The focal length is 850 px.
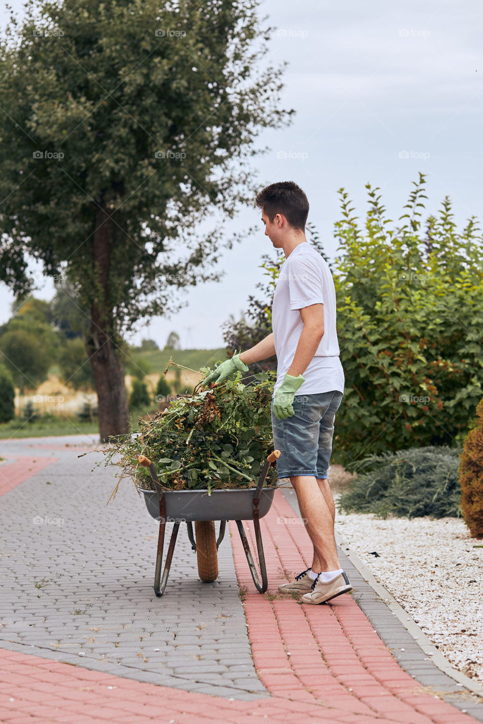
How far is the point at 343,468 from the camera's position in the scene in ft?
40.7

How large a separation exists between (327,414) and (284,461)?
16.5 inches

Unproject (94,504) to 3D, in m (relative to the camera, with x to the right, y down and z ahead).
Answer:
(-1.75, 1.70, 10.10)

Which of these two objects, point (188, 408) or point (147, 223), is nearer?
point (188, 408)

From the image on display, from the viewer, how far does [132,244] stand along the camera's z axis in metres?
19.9

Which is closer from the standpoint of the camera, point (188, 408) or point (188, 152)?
point (188, 408)

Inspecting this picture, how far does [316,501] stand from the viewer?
15.5 ft

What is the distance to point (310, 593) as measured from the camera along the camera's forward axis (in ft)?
16.1

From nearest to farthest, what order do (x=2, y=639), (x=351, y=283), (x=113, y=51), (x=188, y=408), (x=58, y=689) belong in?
(x=58, y=689)
(x=2, y=639)
(x=188, y=408)
(x=351, y=283)
(x=113, y=51)

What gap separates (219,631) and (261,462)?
119 cm

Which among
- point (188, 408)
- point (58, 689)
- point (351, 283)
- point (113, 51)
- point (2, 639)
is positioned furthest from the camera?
point (113, 51)

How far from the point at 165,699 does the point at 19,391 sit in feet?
137

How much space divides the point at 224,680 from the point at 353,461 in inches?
278

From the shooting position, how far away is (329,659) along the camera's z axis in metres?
3.79

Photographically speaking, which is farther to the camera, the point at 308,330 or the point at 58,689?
the point at 308,330

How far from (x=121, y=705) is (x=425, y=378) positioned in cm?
734

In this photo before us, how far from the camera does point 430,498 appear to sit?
8.48m

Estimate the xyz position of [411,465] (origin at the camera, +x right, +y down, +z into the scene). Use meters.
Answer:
(1.83, 1.12, 9.13)

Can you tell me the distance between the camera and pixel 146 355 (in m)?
51.0

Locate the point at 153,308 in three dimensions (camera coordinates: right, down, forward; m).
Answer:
(-2.07, -1.25, 19.88)

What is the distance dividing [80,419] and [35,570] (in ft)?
101

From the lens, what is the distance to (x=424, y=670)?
11.9 feet

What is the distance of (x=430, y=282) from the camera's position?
34.5ft
